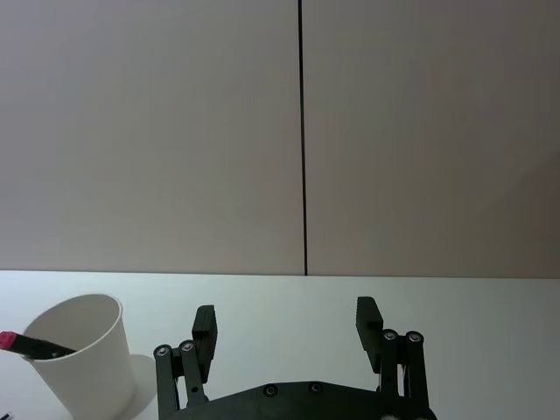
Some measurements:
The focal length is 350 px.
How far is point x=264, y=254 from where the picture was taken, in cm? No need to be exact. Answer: Close to 55 cm.
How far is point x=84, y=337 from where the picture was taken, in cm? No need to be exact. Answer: Close to 36 cm.
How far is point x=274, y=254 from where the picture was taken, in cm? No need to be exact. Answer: Close to 55 cm.
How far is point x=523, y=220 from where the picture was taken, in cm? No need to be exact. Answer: Close to 48 cm.
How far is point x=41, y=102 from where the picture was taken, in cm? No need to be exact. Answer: Close to 47 cm.
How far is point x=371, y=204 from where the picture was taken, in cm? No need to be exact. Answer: Close to 49 cm.
